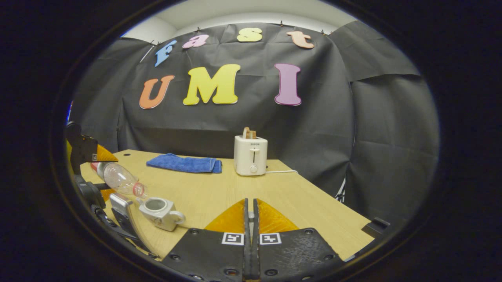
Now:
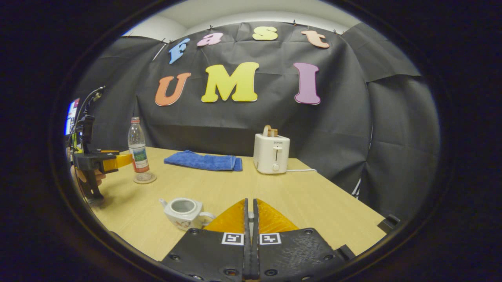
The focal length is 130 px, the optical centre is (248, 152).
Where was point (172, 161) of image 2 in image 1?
[154, 163]
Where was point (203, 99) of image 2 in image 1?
[185, 102]
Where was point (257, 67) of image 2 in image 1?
[238, 69]
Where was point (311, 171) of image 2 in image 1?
[291, 172]
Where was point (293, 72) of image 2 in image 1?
[274, 73]
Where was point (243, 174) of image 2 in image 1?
[222, 176]
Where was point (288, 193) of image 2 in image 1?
[265, 194]
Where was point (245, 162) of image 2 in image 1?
[224, 164]
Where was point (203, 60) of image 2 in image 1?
[187, 62]
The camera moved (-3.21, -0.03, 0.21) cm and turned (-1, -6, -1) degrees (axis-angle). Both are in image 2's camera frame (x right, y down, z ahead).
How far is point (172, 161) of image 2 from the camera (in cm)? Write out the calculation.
In image 1: (154, 163)
Lens distortion: too large to triangulate
Depth by eye ≈ 49.8 cm
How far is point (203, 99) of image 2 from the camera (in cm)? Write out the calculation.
In image 1: (185, 102)
Lens distortion: too large to triangulate
Depth by eye ≈ 66.3 cm
